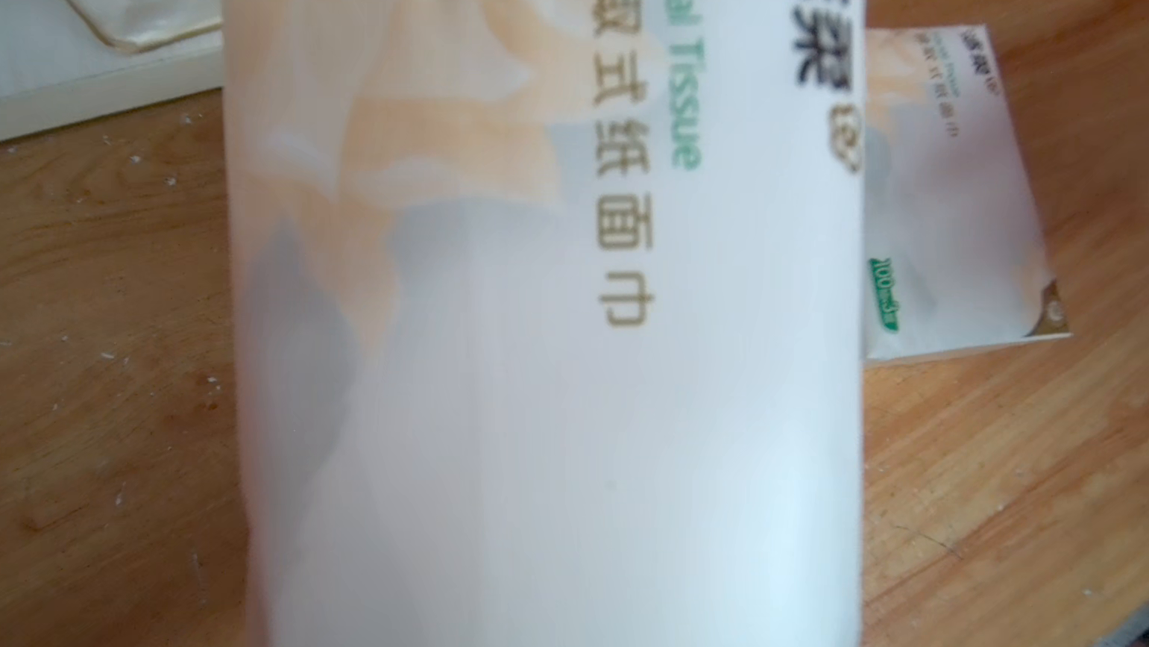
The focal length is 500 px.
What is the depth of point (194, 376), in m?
0.204
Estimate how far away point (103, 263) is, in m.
0.207
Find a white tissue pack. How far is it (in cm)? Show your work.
Position in the image: (961, 289)
Endpoints: (951, 27), (967, 352)
Apparent size = sqrt((967 - 951)**2 + (352 - 27)**2) = 325 px
Physical size ~ 12.9 cm
Depth = focal length * physical size / apparent size = 500 * 12.9 / 325 = 19.8 cm
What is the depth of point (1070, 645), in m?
0.231
